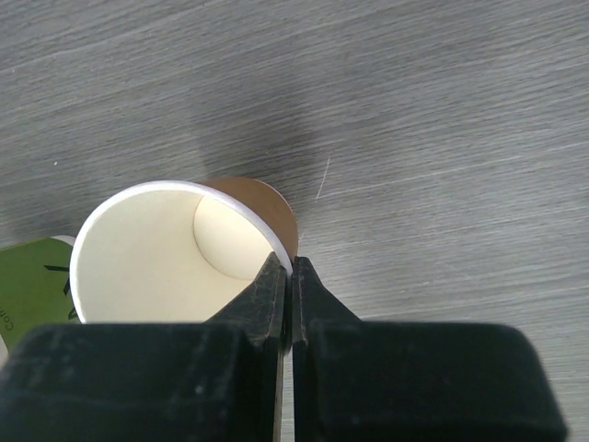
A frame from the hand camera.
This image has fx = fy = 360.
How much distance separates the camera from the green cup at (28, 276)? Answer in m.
0.211 meters.
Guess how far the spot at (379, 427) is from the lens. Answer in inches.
1.1 inches.
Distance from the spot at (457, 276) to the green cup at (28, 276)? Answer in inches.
10.4 inches.
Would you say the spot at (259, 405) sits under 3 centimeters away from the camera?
No.
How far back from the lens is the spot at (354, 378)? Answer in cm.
3.1 centimeters.
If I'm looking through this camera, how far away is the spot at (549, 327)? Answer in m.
0.234 meters.
